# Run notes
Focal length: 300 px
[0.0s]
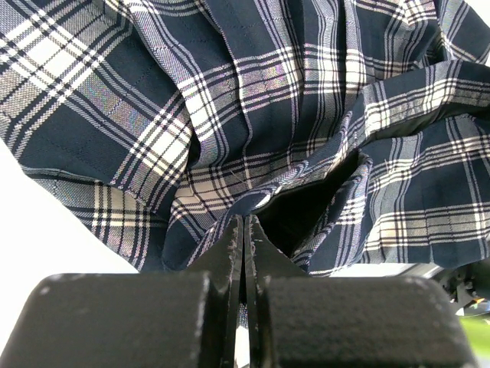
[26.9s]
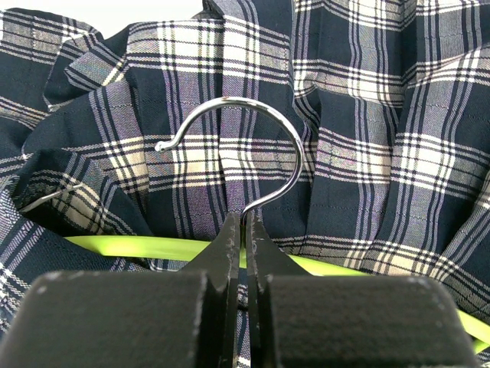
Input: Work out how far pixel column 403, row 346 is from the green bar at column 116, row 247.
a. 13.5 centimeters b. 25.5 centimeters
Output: a. 13.5 centimeters
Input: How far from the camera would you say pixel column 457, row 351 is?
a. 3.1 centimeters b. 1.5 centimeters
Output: a. 3.1 centimeters
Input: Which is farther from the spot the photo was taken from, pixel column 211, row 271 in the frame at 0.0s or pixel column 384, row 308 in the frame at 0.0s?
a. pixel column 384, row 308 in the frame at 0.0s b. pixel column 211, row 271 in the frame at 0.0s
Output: b. pixel column 211, row 271 in the frame at 0.0s
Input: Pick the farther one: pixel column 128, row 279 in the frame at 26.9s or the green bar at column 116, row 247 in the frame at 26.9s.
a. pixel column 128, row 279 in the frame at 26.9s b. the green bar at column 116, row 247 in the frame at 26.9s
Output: b. the green bar at column 116, row 247 in the frame at 26.9s
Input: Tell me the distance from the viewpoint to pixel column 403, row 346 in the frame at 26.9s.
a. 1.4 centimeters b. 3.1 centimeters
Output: b. 3.1 centimeters
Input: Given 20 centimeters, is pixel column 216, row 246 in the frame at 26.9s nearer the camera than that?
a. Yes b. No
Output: a. Yes
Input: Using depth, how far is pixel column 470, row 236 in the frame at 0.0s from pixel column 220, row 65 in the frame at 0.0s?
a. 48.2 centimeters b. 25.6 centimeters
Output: b. 25.6 centimeters
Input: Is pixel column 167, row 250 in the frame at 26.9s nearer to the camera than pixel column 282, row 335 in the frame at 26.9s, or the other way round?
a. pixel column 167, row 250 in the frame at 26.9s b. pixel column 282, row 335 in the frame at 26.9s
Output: b. pixel column 282, row 335 in the frame at 26.9s
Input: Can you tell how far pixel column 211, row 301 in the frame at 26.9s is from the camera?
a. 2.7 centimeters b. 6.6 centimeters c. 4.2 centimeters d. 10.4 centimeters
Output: c. 4.2 centimeters
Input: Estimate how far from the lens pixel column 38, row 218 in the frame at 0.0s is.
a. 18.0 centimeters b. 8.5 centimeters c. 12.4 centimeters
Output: a. 18.0 centimeters
